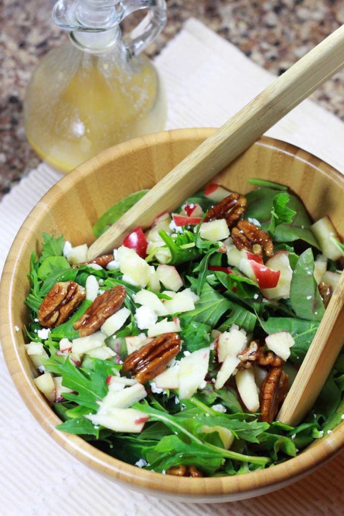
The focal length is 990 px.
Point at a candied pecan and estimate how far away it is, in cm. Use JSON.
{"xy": [272, 393], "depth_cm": 59.0}
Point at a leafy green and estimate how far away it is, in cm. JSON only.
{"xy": [305, 289], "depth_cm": 61.4}
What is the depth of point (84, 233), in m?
0.674
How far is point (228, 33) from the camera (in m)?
0.851
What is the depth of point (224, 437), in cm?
56.9
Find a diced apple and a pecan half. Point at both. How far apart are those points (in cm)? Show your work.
Diced apple: at (121, 420), depth ≈ 56.4 cm
Pecan half: at (152, 357), depth ≈ 57.7 cm
Difference in the image plane ≈ 3.9 cm
Depth difference = 57.7 - 56.4 = 1.3 cm
Distance = √(difference in the image plane² + depth difference²) = √(3.9² + 1.3²) = 4.1 cm
